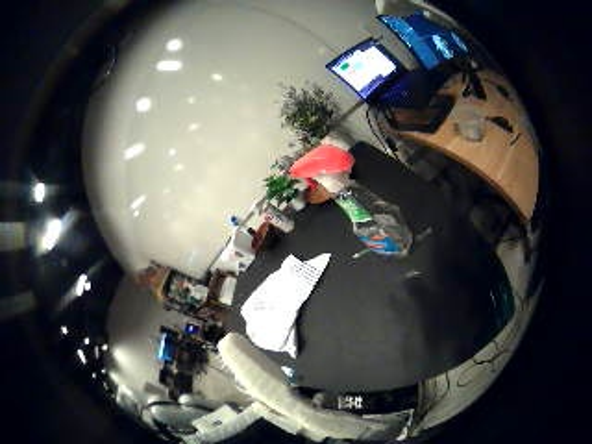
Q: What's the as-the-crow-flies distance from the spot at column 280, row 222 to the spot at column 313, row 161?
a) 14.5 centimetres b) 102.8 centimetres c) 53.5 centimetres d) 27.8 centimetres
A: c
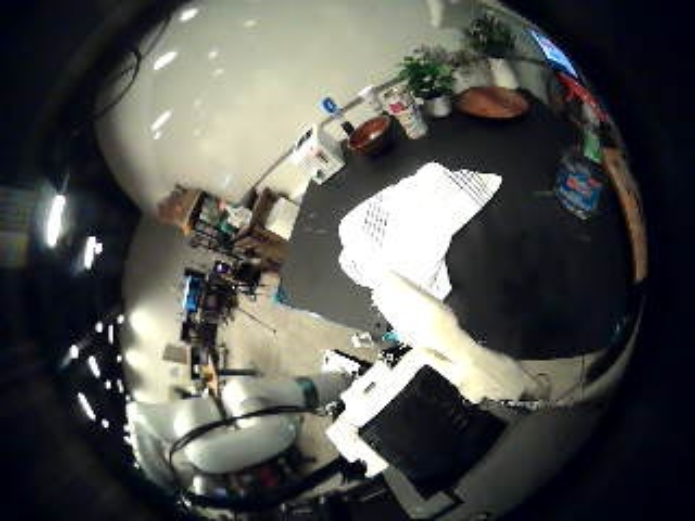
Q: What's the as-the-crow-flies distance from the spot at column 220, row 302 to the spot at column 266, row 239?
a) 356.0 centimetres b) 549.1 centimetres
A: a
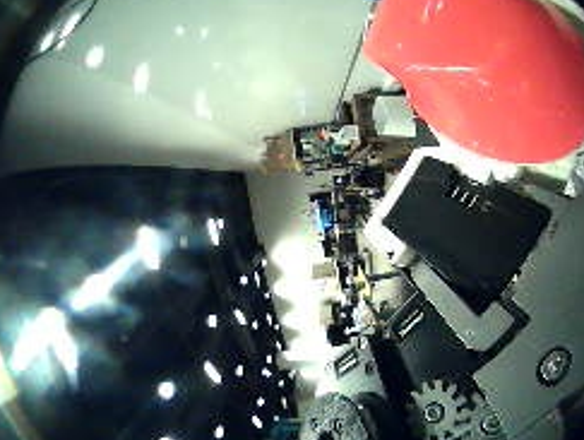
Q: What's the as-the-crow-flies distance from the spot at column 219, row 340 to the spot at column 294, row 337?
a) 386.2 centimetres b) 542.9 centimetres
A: a
